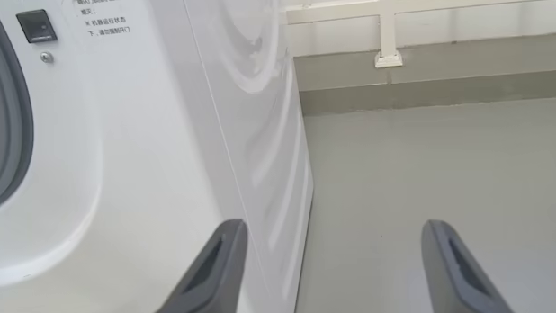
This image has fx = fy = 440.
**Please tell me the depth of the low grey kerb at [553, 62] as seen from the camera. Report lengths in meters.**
roughly 0.909m

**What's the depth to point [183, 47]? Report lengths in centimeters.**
roughly 30.5cm

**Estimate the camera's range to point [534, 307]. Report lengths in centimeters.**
roughly 51.4cm

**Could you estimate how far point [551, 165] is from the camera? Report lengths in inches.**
roughly 28.7in

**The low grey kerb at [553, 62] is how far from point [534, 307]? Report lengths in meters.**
roughly 0.631m

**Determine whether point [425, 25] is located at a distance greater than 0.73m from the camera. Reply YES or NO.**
YES

